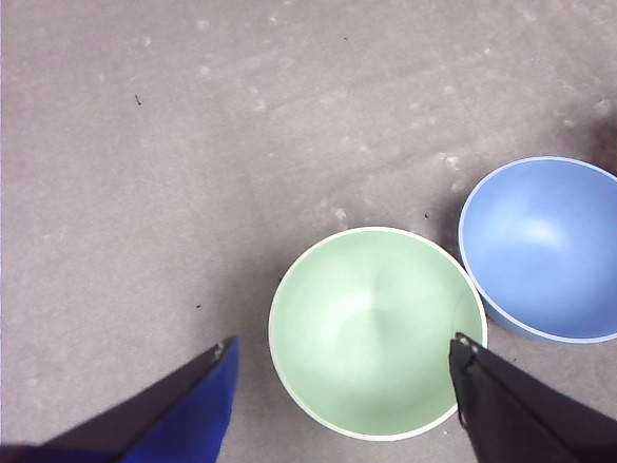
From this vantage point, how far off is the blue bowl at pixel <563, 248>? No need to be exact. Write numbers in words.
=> forty-two centimetres
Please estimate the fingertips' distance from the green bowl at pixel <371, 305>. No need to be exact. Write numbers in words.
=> twenty-eight centimetres
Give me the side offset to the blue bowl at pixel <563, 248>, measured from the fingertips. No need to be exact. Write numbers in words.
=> nineteen centimetres right
